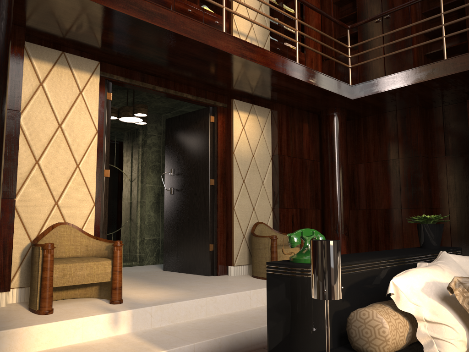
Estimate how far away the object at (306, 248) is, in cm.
162.9
